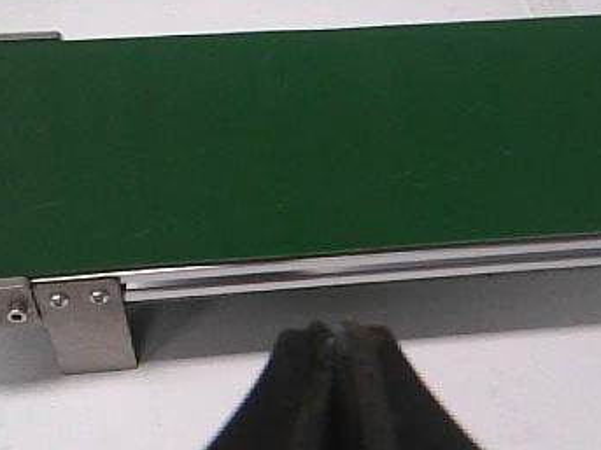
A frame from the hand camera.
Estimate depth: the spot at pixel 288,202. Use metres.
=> 0.379 metres or so.
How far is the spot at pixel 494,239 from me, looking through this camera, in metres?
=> Somewhere near 0.368 metres.
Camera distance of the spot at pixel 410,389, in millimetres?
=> Somewhere near 93 millimetres.
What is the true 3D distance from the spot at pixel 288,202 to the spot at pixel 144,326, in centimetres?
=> My estimate is 10.1 centimetres.
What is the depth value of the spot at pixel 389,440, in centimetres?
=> 8.2 centimetres from the camera.
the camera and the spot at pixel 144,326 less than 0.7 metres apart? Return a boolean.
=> true
